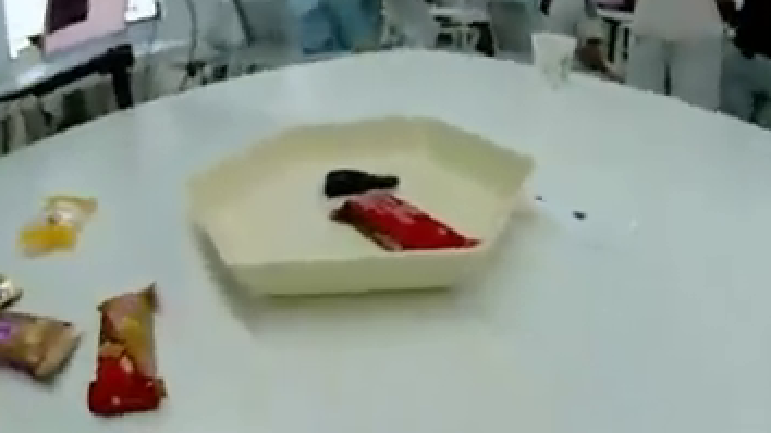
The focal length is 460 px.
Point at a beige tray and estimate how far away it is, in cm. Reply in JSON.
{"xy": [260, 207], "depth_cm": 29.5}
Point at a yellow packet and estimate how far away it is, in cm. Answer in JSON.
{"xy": [57, 229], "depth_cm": 26.6}
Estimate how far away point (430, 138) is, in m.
0.353
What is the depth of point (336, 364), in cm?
18.6
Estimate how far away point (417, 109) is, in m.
0.525
